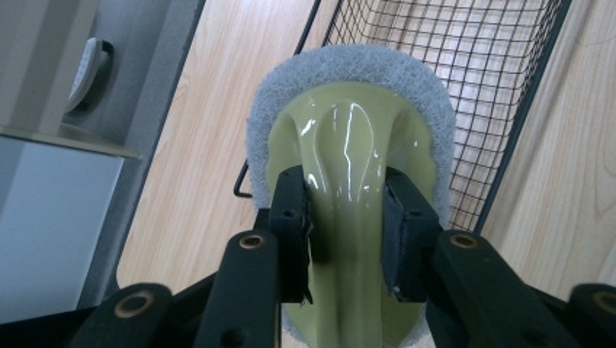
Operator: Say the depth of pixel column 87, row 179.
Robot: I'd say 48.3 inches.
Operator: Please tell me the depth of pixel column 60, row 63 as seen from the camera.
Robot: Looks like 42.2 inches.
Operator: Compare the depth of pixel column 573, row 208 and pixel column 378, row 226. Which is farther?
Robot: pixel column 573, row 208
